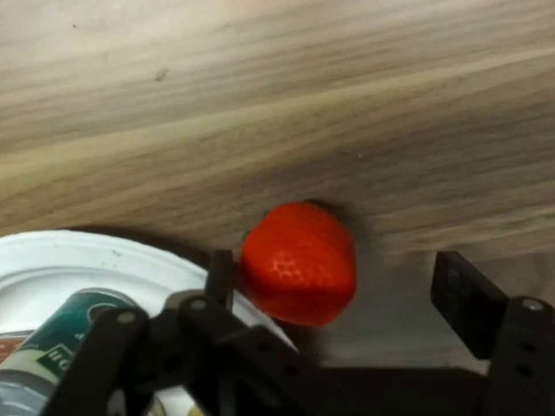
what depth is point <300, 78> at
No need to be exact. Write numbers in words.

sixteen centimetres

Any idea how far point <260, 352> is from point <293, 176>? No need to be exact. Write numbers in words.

ten centimetres

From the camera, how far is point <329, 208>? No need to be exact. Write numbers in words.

eighteen centimetres

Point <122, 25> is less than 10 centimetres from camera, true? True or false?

false

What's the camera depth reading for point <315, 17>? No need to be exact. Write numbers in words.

sixteen centimetres

